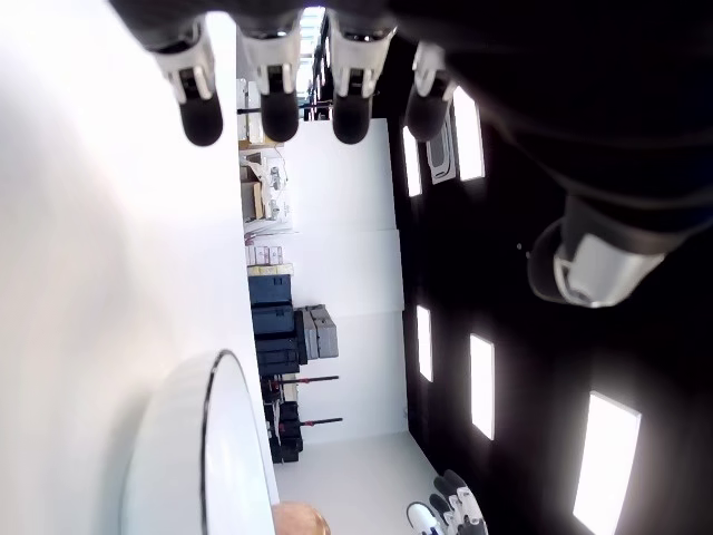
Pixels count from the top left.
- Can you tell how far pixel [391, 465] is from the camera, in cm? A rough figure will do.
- 421 cm
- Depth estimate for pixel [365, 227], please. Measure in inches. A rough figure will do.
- 175 in
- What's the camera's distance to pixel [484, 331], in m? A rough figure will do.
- 3.37 m
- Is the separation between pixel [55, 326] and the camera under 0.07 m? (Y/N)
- N
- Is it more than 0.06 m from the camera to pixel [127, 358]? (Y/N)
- Y
